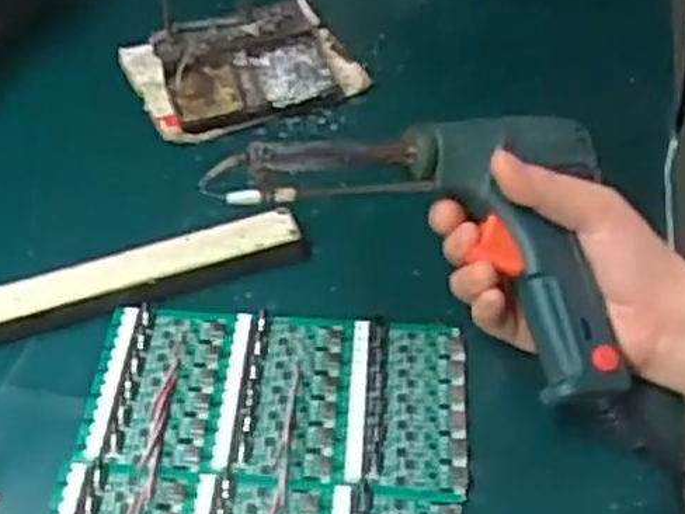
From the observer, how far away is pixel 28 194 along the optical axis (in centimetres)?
57.1

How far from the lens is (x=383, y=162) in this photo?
0.449 meters

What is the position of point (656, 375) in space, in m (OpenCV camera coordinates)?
(0.148, 0.059, 0.463)

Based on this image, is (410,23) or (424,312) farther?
(410,23)

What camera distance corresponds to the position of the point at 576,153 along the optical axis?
46.7 centimetres

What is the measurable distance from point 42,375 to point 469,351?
0.734ft

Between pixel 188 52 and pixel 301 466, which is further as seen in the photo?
pixel 188 52

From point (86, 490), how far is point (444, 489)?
0.548ft

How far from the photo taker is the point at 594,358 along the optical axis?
1.428ft

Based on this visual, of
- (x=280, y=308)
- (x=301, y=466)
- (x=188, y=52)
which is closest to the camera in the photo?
(x=301, y=466)

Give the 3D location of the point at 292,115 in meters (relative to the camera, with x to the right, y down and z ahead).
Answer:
(-0.036, -0.093, 0.619)

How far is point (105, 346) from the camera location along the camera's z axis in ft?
1.579

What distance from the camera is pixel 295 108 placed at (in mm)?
620

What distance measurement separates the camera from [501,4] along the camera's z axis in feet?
2.287

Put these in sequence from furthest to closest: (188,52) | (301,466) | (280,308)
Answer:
(188,52), (280,308), (301,466)

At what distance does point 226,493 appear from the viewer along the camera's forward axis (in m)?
0.418

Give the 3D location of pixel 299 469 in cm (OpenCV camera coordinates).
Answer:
(-2.2, 10.2, 43.2)

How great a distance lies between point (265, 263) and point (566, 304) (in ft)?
0.552

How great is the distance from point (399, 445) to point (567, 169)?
15.6 centimetres

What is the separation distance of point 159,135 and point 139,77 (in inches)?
2.56

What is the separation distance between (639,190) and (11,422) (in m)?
0.521

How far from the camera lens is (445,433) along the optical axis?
450 millimetres
